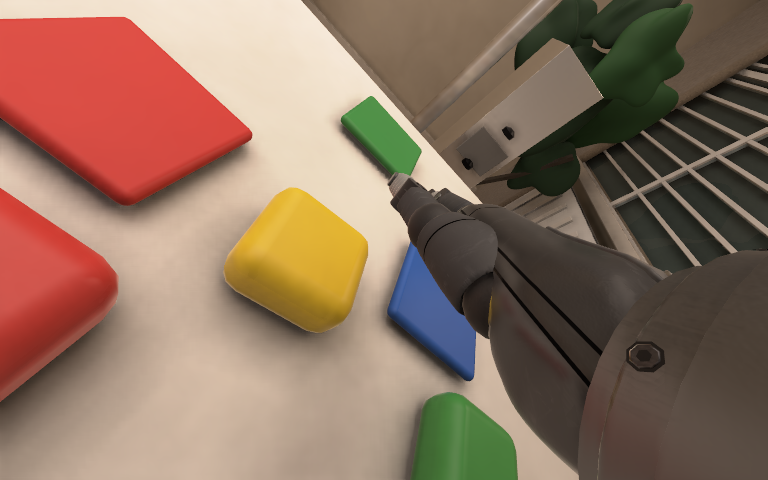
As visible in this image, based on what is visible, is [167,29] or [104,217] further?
[167,29]

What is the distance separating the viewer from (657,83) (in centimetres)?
110.9

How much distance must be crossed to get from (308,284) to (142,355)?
0.096 m

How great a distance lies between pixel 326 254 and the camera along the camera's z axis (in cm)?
22.0

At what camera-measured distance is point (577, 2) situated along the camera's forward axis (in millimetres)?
1256

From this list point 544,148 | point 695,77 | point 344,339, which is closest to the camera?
point 344,339

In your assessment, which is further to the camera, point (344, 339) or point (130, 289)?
point (344, 339)

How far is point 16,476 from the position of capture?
12.0 centimetres

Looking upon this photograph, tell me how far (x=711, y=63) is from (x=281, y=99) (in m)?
2.391

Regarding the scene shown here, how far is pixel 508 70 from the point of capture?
2336 millimetres

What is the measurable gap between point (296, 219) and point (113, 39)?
0.629ft

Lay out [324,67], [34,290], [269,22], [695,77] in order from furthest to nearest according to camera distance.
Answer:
[695,77] > [324,67] > [269,22] > [34,290]

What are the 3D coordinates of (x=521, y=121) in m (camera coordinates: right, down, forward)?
(0.383, -0.330, 0.817)

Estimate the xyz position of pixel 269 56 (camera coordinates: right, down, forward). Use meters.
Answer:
(-0.148, -0.238, 0.380)

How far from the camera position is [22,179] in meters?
0.164

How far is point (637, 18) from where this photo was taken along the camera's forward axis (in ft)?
3.441

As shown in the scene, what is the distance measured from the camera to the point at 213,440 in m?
0.166

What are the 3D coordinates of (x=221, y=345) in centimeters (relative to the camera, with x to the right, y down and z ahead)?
(-10.5, 6.8, 19.0)

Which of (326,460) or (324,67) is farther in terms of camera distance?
(324,67)

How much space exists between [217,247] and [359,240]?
0.108 metres

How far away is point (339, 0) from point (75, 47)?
9.258 feet

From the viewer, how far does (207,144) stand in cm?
23.0

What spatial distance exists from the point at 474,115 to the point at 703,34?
2.282 metres
